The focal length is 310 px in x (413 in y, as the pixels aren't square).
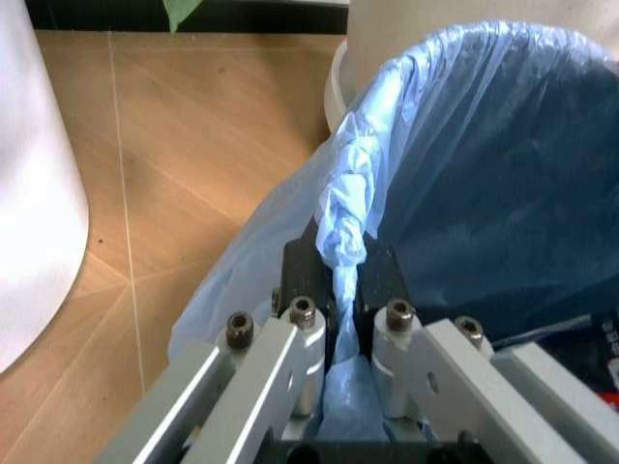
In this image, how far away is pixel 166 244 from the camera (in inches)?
18.81

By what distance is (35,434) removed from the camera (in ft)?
1.13

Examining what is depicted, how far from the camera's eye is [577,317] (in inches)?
7.77

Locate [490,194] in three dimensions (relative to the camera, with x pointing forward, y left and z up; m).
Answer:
(0.196, -0.115, 0.019)

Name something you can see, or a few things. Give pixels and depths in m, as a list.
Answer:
- bunched bag [343, 207]: 0.097 m

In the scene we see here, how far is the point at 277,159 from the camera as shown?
2.005 ft

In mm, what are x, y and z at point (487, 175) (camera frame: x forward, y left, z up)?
(190, -109, 27)

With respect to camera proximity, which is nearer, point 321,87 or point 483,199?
point 483,199

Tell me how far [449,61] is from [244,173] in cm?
47.0

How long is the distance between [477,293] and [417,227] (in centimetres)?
6.3

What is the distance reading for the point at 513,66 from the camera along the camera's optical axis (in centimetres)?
15.2

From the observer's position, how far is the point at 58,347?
383 millimetres

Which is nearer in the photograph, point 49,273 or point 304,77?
point 49,273

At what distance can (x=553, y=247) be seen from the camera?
0.20 m

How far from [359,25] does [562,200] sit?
0.37 meters

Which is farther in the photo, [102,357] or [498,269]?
[102,357]

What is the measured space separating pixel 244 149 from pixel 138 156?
0.18 m

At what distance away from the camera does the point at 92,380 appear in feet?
1.24
